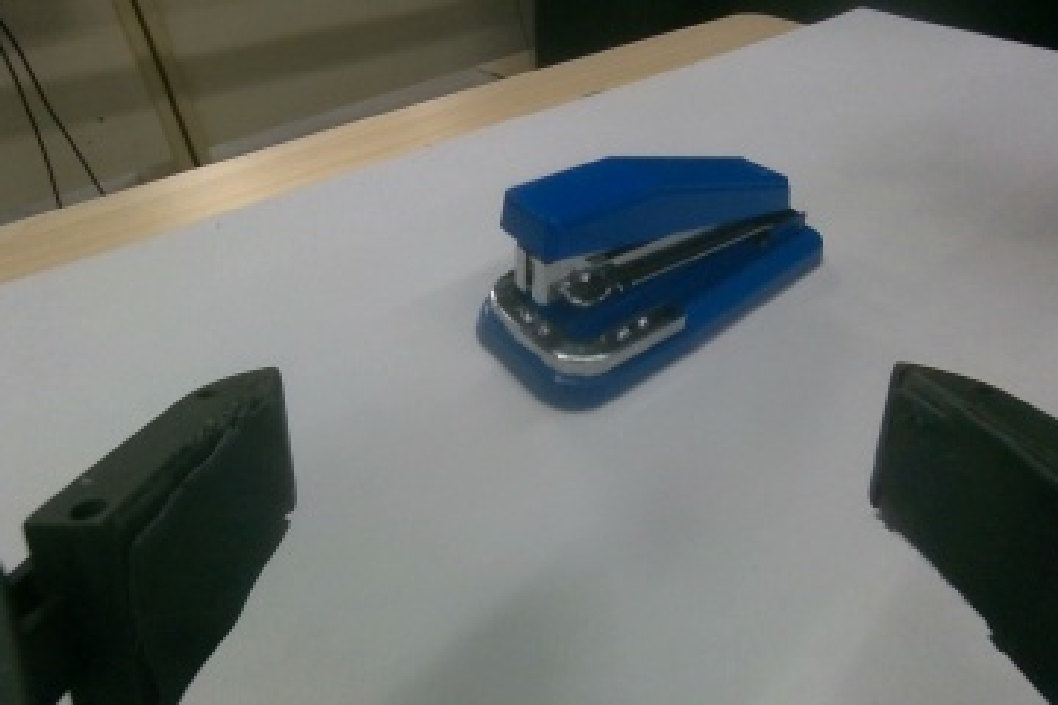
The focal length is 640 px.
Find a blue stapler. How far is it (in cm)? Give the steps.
Position in the image: (662, 239)
Edges: (482, 342), (761, 168)
Size in pixels = √((761 - 482)² + (342 - 168)²) = 329 px
Real size ≈ 11.5 cm
Depth = focal length × real size / size in pixels = 640 × 11.5 / 329 = 22.4 cm
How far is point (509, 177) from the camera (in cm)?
30.1
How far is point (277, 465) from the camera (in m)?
0.090
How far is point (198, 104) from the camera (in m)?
1.262
